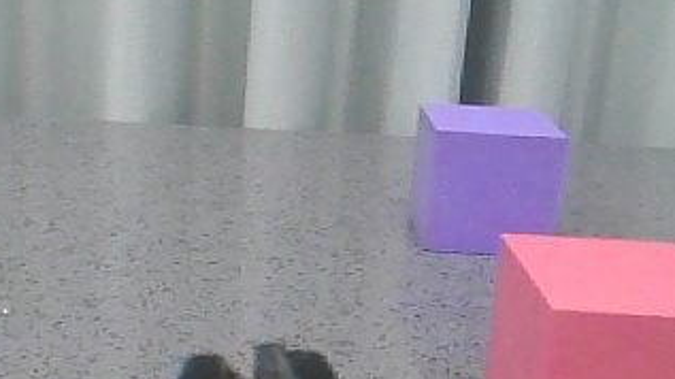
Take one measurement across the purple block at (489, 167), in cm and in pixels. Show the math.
True size ≈ 7.3 cm
Opposite edges: (483, 251), (494, 107)
Size in the image = sqrt((494 - 483)^2 + (251 - 107)^2) = 144 px
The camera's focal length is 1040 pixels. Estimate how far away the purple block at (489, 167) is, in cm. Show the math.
Depth = focal length * true size / size in the image = 1040 * 7.3 / 144 = 52.7 cm
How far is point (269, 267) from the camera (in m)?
0.467
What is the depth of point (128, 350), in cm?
38.1
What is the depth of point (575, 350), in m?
0.289
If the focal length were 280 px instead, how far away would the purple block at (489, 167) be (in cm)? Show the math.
Depth = focal length * true size / size in the image = 280 * 7.3 / 144 = 14.2 cm
